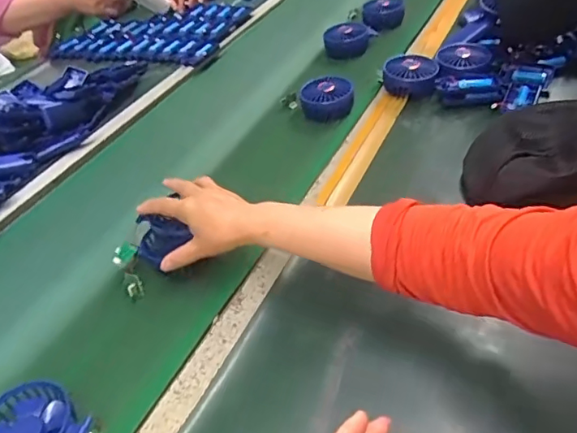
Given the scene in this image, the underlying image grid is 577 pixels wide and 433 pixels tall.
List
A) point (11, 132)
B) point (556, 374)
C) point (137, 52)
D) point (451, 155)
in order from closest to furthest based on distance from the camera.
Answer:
point (556, 374)
point (451, 155)
point (11, 132)
point (137, 52)

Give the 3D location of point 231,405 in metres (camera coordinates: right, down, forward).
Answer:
(-0.051, 0.171, 0.487)

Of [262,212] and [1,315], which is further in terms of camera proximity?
[1,315]

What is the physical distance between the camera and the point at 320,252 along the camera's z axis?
53.3cm

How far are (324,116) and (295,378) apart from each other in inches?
17.81

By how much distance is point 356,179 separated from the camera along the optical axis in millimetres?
728

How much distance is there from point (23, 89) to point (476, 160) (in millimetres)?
814

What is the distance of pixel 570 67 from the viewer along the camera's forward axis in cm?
82.9

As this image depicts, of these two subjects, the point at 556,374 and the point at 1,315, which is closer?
the point at 556,374

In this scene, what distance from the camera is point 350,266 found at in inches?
20.87

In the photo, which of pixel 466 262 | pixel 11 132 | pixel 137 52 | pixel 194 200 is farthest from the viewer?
pixel 137 52

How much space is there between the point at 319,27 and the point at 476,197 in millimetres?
796

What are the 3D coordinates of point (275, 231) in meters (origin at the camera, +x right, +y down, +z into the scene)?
(-0.013, 0.015, 0.537)

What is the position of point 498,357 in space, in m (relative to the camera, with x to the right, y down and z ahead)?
(0.203, 0.136, 0.513)

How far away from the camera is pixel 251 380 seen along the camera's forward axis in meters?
0.503

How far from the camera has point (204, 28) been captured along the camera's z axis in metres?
1.110

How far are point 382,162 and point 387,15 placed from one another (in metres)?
0.443

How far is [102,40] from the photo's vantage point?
1131 mm

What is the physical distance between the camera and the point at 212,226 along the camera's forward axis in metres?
0.573

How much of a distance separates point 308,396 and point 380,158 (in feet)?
1.188

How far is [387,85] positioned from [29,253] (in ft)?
1.941

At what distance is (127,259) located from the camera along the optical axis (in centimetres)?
62.9

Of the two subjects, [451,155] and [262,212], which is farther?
[451,155]
